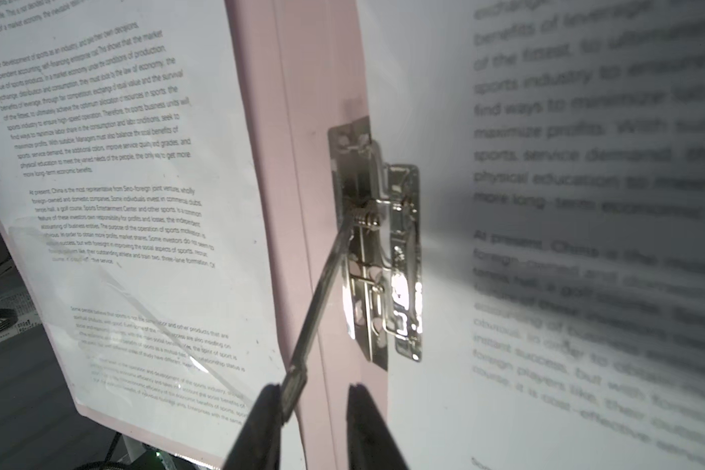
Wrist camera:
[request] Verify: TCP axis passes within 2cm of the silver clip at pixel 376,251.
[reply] No.
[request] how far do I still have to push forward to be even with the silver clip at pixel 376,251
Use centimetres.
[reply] About 3.9cm.
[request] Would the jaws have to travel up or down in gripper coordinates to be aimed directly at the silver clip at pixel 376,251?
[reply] Up.
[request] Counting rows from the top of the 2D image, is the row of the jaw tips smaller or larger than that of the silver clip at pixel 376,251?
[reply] Larger.
